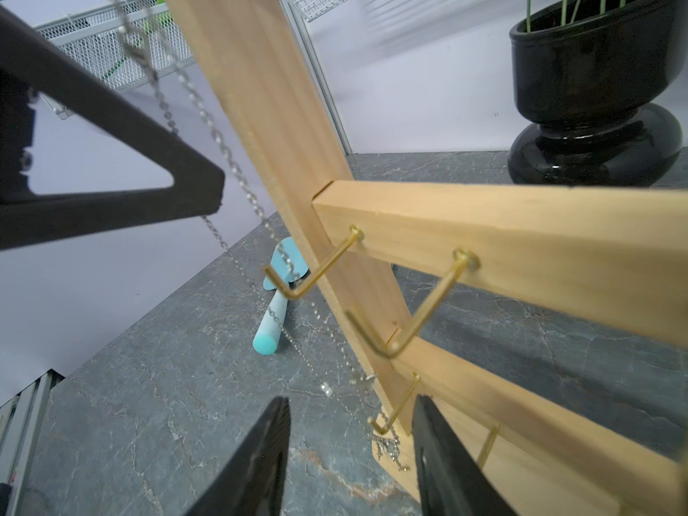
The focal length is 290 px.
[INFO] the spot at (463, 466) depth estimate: 2.6 inches
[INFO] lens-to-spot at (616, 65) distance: 6.1 inches
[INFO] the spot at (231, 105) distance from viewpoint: 3.5 inches
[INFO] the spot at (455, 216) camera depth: 2.8 inches
